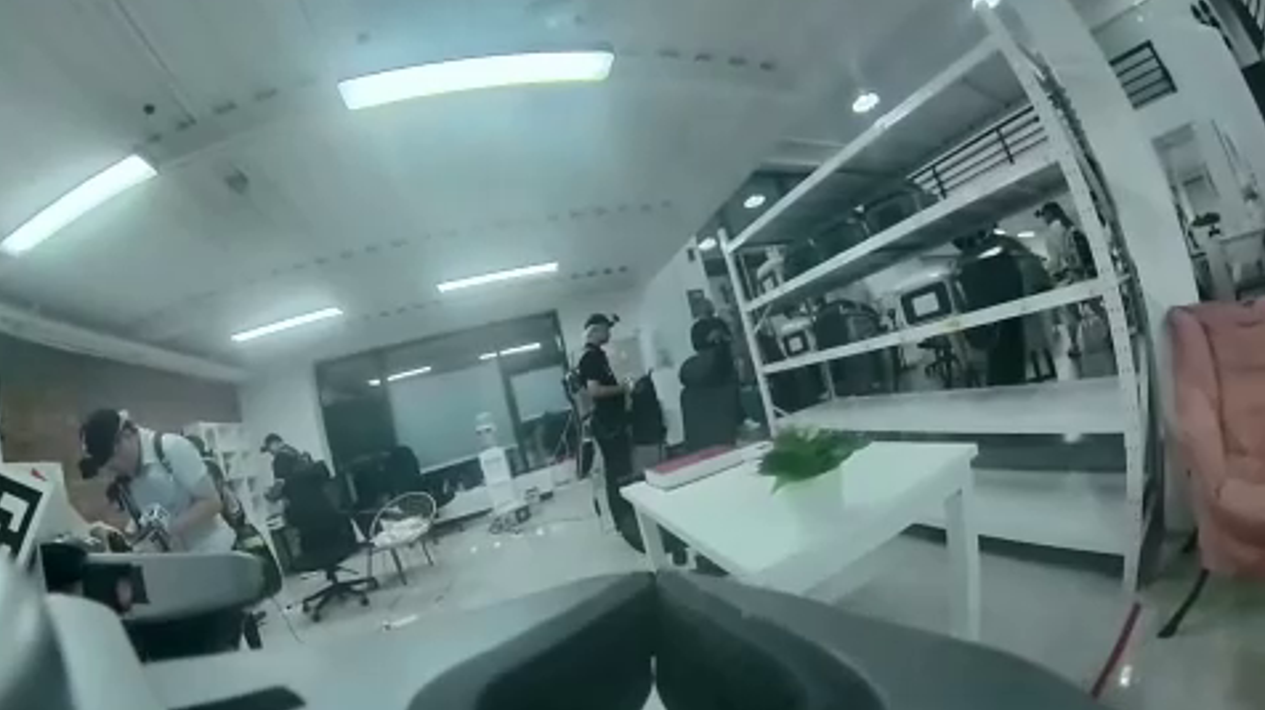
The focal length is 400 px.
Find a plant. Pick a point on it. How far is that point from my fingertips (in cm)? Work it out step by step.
Where the fingertips would meet: at (628, 567), depth: about 10.7 cm
Plant: at (809, 458), depth: about 56.3 cm
Forward = object depth - fingertip depth = 56.3 - 10.7 = 45.6 cm
Right of the fingertips: about 23.6 cm
Down from the fingertips: about 6.4 cm
Total distance = sqrt(forward^2 + right^2 + down^2) = sqrt(45.6^2 + 23.6^2 + 6.4^2) = 51.7 cm
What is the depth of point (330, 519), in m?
2.581
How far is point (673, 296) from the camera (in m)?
5.643
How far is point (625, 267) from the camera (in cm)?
530.3
